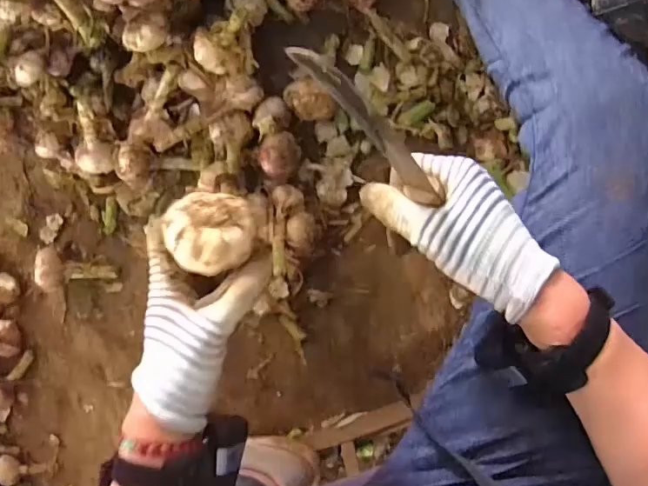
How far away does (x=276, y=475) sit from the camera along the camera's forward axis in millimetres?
576

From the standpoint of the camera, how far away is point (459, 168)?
332 mm

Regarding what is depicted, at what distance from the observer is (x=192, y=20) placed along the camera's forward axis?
0.631m

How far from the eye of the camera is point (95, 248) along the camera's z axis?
0.676 meters

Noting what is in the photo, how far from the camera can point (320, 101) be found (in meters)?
0.615

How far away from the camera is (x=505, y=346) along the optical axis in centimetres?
36.0

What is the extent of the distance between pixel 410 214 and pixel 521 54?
0.842 ft

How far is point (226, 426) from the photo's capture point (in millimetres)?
357

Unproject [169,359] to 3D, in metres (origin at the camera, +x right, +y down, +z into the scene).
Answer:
(-0.095, 0.072, 0.317)

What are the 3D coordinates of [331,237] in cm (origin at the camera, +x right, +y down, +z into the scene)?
(0.9, -0.6, 65.9)

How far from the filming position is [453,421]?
0.416m

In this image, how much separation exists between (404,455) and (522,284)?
0.199 metres

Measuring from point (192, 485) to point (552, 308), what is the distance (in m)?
0.259

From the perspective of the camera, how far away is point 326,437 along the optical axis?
0.641 meters

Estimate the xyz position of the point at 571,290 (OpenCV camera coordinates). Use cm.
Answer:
(16.1, 2.4, 31.4)
